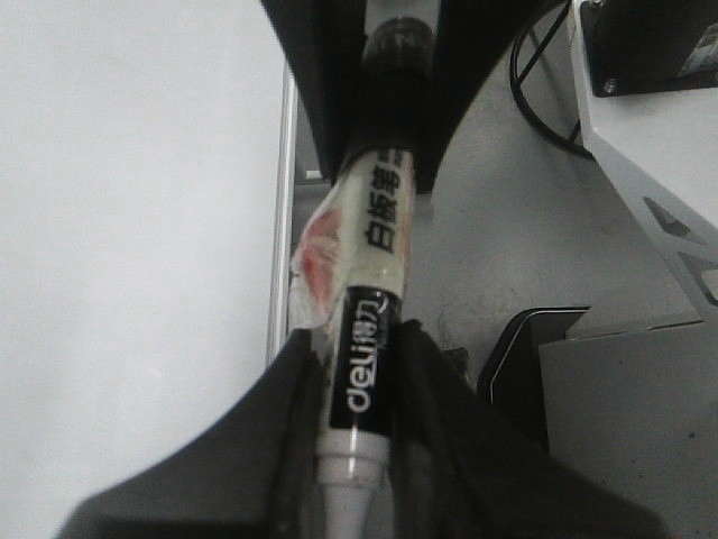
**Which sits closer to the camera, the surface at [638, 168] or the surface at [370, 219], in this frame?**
the surface at [370, 219]

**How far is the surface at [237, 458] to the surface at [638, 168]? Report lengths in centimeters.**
39.5 cm

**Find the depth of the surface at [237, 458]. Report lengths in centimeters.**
7.0 cm

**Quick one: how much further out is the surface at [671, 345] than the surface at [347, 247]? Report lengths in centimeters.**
44.0 cm

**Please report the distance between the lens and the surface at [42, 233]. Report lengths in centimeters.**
31.2 cm

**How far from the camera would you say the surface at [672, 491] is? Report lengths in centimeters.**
54.9 cm

